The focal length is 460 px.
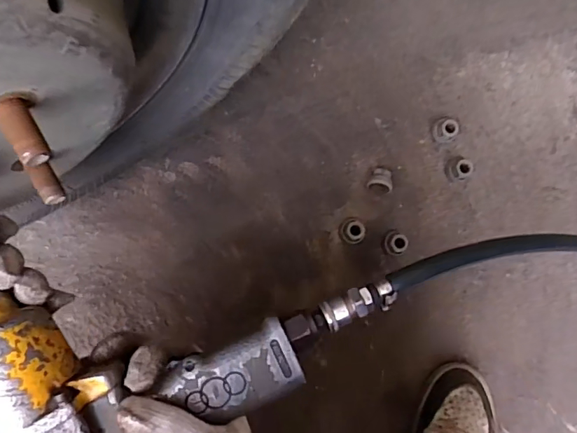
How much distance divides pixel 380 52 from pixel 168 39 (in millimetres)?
367

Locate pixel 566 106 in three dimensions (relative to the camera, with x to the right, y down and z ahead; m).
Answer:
(0.373, -0.148, 0.624)

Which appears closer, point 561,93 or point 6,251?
point 6,251

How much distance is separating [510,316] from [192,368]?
0.47m

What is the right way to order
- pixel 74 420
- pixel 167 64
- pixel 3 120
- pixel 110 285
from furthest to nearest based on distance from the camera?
1. pixel 110 285
2. pixel 167 64
3. pixel 74 420
4. pixel 3 120

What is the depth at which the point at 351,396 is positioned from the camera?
57.9cm

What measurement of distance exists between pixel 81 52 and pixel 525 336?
0.61 metres

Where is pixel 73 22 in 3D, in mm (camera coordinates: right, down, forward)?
(-84, -76, 181)

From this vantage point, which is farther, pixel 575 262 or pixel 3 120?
pixel 575 262

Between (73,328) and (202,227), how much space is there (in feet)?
0.63

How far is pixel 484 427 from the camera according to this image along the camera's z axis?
1.781 ft

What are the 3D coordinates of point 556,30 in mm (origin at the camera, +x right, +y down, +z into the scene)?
(357, -248, 619)

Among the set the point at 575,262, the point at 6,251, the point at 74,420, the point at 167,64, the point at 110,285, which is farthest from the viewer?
the point at 575,262

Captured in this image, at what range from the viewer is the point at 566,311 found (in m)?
0.61

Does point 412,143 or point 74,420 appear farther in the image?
point 412,143

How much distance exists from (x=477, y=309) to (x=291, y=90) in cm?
37.2

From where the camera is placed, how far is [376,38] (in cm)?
60.6

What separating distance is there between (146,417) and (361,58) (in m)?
0.50

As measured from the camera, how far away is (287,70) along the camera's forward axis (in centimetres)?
59.4

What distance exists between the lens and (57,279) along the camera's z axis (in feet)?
1.81

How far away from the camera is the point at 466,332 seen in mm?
602

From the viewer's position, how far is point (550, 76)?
62.4 centimetres

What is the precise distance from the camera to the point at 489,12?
0.61m
